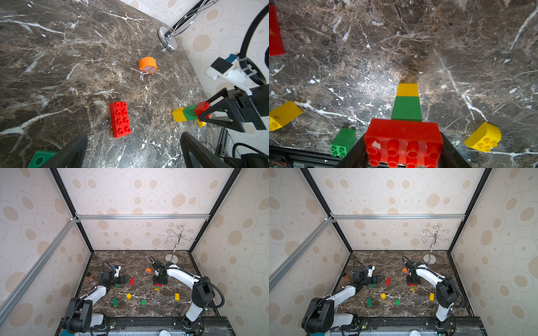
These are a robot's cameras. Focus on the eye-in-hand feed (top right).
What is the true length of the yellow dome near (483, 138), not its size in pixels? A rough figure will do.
59 mm

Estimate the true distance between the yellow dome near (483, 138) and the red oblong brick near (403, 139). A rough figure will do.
191 mm

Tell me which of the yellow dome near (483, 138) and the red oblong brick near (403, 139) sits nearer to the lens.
The red oblong brick

